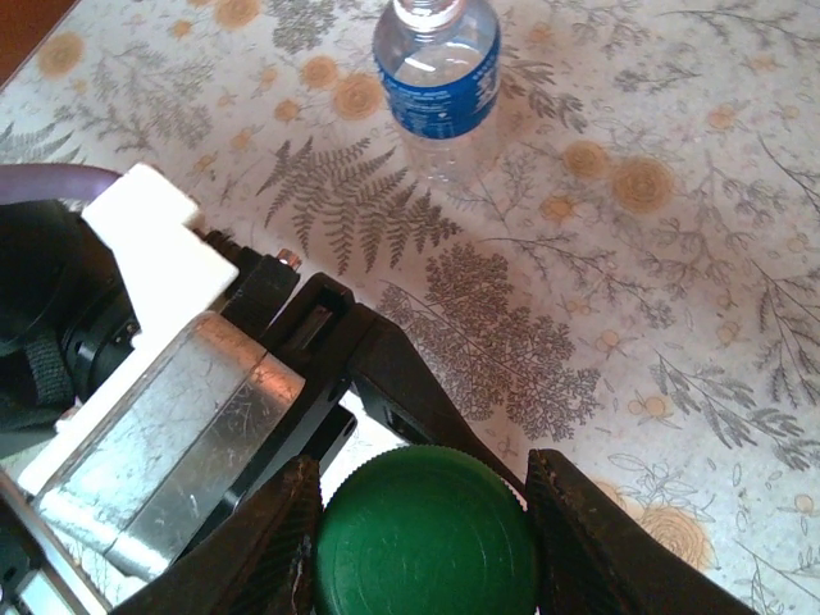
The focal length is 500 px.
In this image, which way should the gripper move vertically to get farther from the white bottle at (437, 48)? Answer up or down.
down
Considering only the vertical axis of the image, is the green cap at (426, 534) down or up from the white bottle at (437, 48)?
down
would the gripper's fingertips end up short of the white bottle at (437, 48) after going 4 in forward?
yes
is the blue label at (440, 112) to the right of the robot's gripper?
yes
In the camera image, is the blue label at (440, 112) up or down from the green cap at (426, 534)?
up
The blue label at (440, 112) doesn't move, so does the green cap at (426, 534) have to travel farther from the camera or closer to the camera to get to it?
farther
